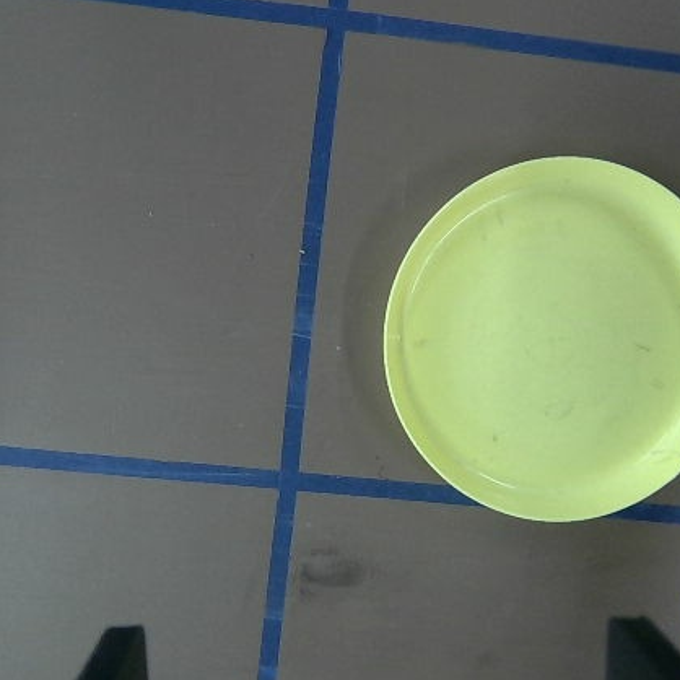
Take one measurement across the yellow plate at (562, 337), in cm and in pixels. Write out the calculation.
True span ~ 18.5 cm
Edge pixels: (562, 156), (562, 521)
Span in pixels = 521 - 156 = 365 px
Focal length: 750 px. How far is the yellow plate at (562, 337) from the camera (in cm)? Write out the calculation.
Depth = focal length * true span / span in pixels = 750 * 18.5 / 365 = 38.0 cm
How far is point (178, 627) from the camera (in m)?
0.397
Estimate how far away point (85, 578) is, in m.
0.392
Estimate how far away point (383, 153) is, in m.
0.384
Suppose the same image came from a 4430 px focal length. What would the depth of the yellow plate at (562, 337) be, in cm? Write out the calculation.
Depth = focal length * true span / span in pixels = 4430 * 18.5 / 365 = 224.5 cm
